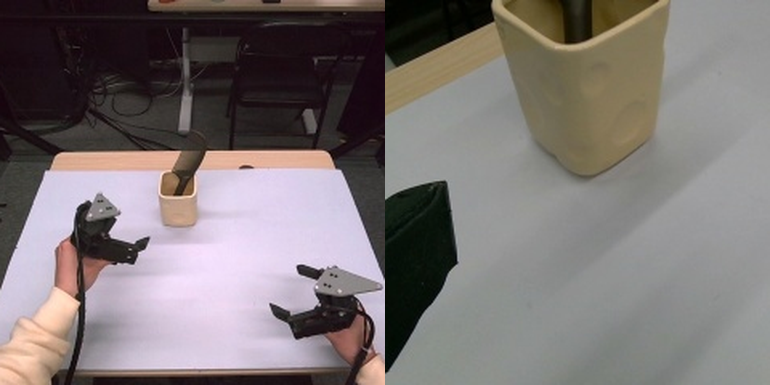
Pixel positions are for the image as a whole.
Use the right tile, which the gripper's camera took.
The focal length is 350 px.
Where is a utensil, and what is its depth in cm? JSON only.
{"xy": [578, 16], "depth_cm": 21.2}
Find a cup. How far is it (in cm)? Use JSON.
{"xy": [592, 89], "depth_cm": 18.9}
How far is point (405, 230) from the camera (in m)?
0.072
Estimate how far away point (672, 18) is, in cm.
37.5
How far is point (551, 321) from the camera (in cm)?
20.2
